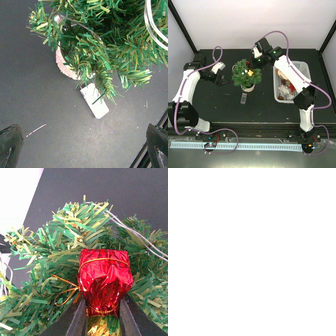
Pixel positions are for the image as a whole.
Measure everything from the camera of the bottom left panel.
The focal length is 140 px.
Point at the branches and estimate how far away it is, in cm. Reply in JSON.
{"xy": [58, 272], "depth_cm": 11.3}
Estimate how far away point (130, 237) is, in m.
0.138
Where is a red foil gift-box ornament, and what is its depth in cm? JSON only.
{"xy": [104, 279], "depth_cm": 8.1}
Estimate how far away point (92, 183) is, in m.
0.408
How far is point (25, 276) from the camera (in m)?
0.518
